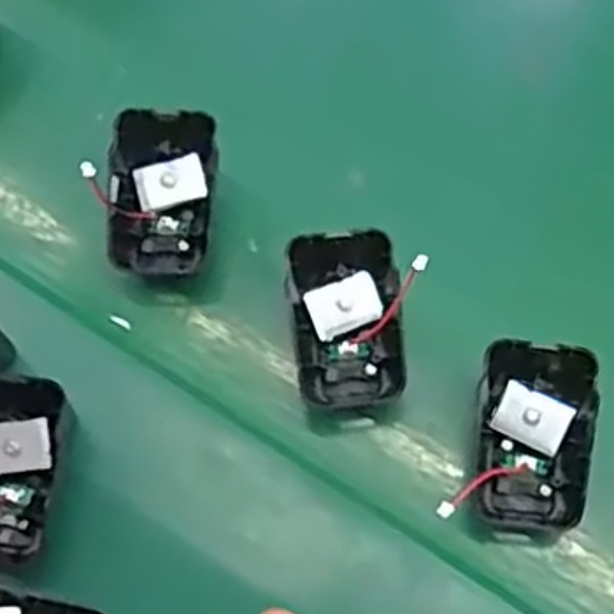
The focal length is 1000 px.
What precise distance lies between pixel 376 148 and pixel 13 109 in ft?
0.573

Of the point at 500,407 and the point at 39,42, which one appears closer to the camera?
the point at 500,407

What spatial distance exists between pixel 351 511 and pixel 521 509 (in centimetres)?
6.7

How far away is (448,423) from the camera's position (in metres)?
0.430

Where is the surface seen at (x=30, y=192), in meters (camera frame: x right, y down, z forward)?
(-0.127, -0.053, 0.467)

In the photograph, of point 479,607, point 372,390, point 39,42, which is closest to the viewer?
point 479,607

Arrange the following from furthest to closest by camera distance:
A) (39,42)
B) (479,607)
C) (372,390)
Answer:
(39,42) > (372,390) > (479,607)

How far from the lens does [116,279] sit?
1.454 feet

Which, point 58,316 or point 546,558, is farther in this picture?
point 58,316

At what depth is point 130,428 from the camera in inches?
16.18

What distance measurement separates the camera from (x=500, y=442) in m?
0.393

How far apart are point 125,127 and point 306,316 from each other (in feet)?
0.369

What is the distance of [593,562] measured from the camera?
15.11 inches

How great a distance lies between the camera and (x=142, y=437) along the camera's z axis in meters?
0.410

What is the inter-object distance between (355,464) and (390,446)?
0.016m

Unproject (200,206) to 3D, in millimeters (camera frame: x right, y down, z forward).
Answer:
(-46, -44, 440)

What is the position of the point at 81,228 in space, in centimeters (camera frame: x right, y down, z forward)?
(-10.2, -3.5, 45.8)

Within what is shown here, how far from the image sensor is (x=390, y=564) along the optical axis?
379mm

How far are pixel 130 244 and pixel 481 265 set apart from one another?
0.155 metres

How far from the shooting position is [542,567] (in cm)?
38.7

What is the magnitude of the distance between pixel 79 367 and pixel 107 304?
33 mm

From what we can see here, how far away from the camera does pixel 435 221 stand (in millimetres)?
451

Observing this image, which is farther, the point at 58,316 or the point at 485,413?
the point at 58,316
